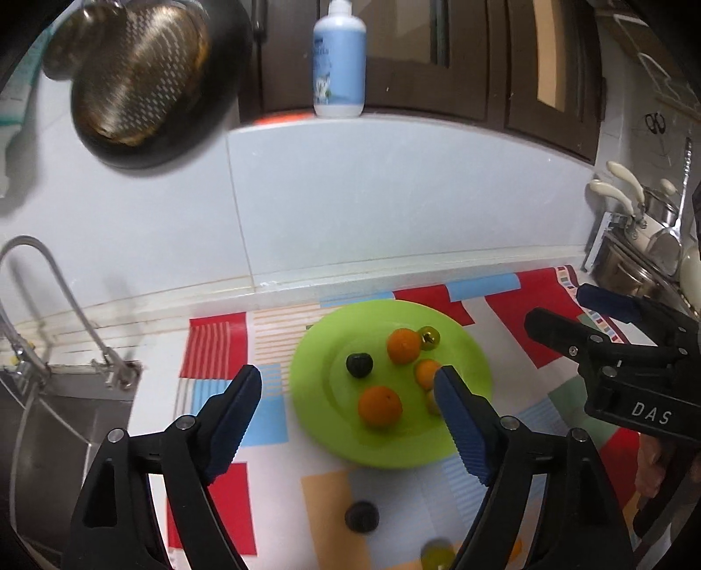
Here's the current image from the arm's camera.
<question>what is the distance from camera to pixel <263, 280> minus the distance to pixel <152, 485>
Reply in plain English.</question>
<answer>Just about 7.2 inches.</answer>
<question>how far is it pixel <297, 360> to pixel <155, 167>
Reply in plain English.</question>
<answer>Approximately 10.7 inches.</answer>
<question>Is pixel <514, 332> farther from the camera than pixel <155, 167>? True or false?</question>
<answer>True</answer>
